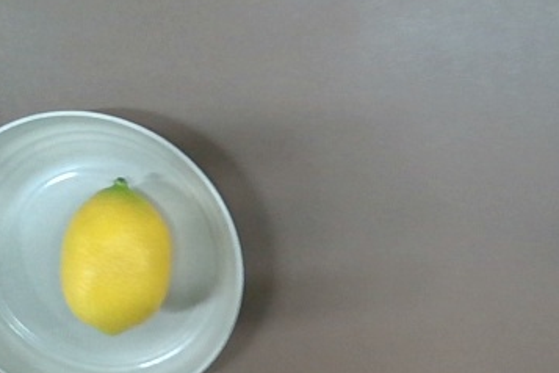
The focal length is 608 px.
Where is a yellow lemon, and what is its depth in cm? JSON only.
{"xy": [116, 259], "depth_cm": 34.2}
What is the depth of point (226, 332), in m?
0.392
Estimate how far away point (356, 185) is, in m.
0.394
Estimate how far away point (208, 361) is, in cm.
39.5
